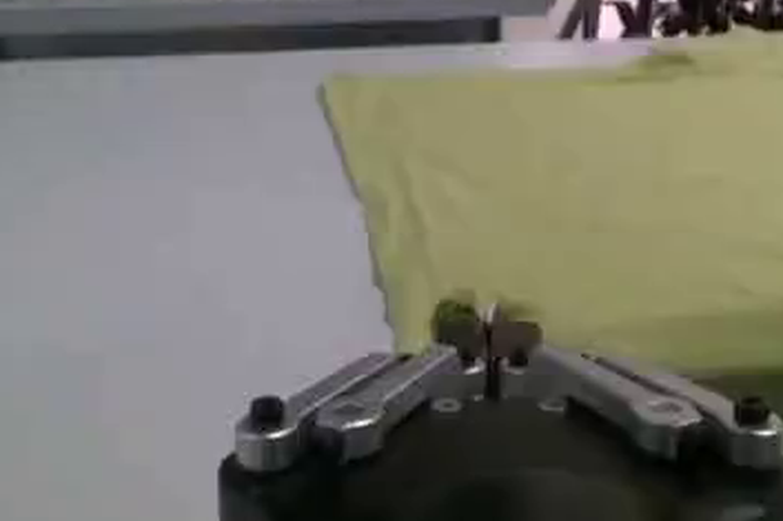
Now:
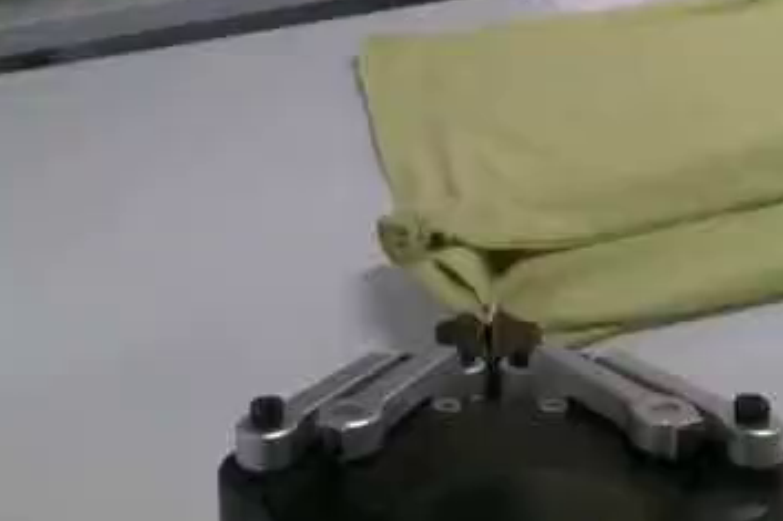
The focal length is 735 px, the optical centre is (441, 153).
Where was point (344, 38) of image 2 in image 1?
[310, 68]
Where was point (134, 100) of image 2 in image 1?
[110, 102]
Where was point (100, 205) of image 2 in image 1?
[84, 192]
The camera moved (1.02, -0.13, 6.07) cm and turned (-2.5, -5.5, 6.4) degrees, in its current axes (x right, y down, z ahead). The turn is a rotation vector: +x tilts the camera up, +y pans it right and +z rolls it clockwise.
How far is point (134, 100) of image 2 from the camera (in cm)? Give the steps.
In image 1: (110, 102)
Lens distortion: small
With the camera's turn undone = (110, 102) rotated by (2.5, 5.5, -6.4) degrees = (185, 104)
Disparity in x = 185 - 134 = 51 px
Pixels from centre = 185 - 441 = -256 px
Depth = (focal length × move right - pixels from centre × move ahead) / disparity = (735 × 1.02 - (-256) × 6.07) / 51 = (749.7 - (-1553.92)) / 51 = 2303.62 / 51 = 45.2 cm
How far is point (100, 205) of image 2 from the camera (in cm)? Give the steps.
In image 1: (84, 192)
Lens distortion: small
With the camera's turn undone = (84, 192) rotated by (2.5, 5.5, -6.4) degrees = (173, 193)
Disparity in x = 173 - 100 = 73 px
Pixels from centre = 173 - 441 = -268 px
Depth = (focal length × move right - pixels from centre × move ahead) / disparity = (735 × 1.02 - (-268) × 6.07) / 73 = (749.7 - (-1626.76)) / 73 = 2376.46 / 73 = 32.6 cm
